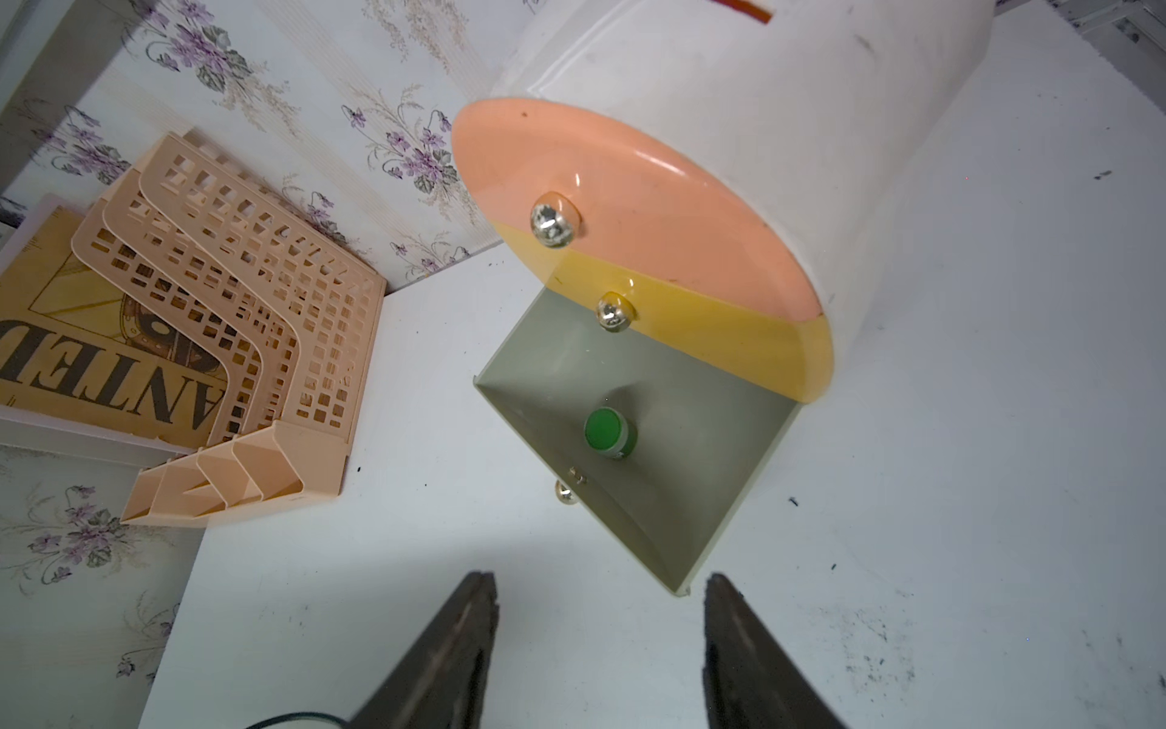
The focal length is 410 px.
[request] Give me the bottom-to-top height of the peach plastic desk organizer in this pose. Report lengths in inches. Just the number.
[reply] 10.5
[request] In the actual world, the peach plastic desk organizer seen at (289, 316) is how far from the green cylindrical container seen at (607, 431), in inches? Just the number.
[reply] 17.4
